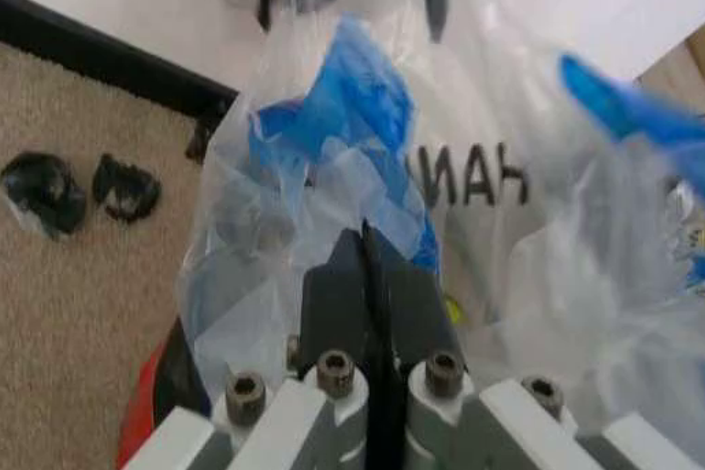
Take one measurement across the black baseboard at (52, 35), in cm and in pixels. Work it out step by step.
Actual size ≈ 4.5 cm
Endpoints: (43, 57), (62, 15)
Size in the image = √((62 - 43)² + (57 - 15)²) = 46 px
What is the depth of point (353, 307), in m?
0.107
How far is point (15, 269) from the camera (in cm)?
39.5
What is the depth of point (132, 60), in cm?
47.9
